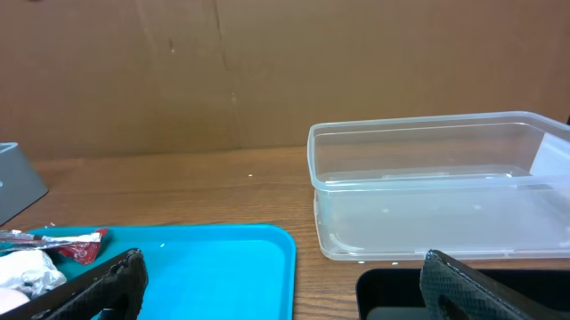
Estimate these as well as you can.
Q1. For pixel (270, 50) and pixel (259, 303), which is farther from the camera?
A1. pixel (270, 50)

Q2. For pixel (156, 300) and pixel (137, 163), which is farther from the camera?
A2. pixel (137, 163)

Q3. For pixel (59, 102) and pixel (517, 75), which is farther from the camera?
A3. pixel (59, 102)

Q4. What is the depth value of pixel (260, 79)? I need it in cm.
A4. 57.8

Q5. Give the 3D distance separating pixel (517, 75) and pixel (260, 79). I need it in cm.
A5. 48.4

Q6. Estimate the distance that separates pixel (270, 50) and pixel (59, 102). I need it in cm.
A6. 48.9

